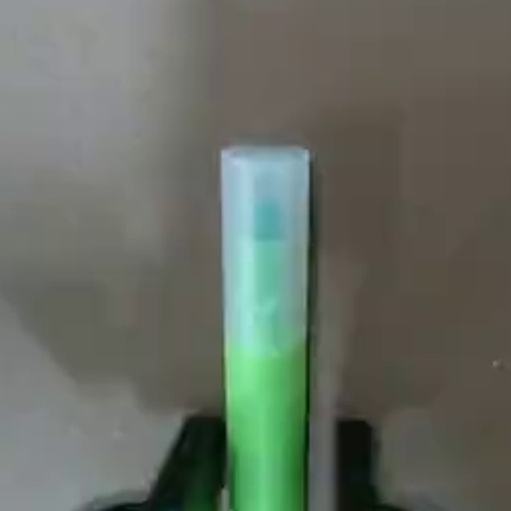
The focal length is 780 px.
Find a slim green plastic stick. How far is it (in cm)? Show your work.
Pixel: (268, 498)
Opposite edges: (224, 411), (308, 411)
Size in the image = 308 - 224 = 84 px
True size ≈ 1.5 cm
Depth = focal length · true size / size in the image = 780 · 1.5 / 84 = 13.9 cm
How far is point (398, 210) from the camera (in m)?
0.139
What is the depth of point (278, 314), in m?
0.132
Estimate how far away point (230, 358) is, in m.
0.137
